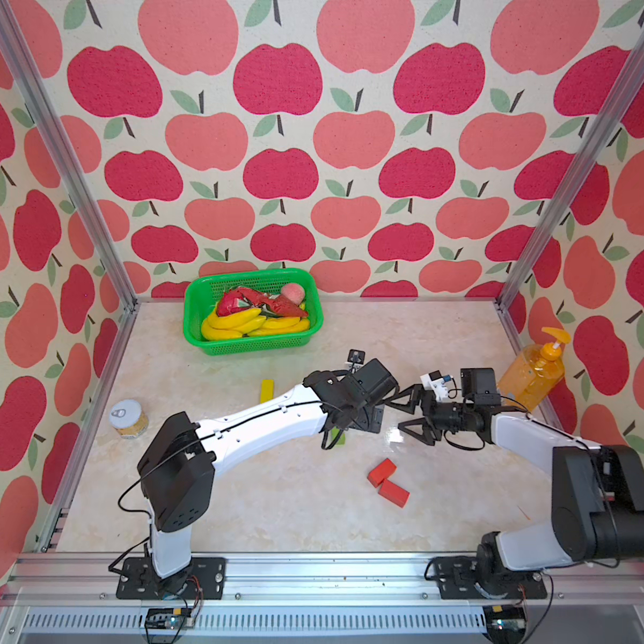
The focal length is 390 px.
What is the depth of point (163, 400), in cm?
101.3
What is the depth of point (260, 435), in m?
0.503
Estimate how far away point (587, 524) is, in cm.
44.4
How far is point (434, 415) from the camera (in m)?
0.805
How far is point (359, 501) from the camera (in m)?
0.851
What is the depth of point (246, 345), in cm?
106.0
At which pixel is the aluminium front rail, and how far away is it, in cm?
(601, 606), 78.1 cm
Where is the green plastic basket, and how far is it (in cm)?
(204, 290), 115.3 cm
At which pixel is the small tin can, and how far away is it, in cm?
(127, 416), 91.8 cm
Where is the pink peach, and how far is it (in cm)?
(295, 291), 115.6 cm
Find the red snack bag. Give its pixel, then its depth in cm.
(243, 299), 110.0 cm
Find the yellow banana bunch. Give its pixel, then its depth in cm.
(241, 324), 106.4 cm
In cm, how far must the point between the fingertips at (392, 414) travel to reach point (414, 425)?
6.2
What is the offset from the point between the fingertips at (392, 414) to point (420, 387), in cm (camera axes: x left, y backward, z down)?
-4.3, 6.6, -6.9
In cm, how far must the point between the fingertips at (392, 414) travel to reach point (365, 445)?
10.9
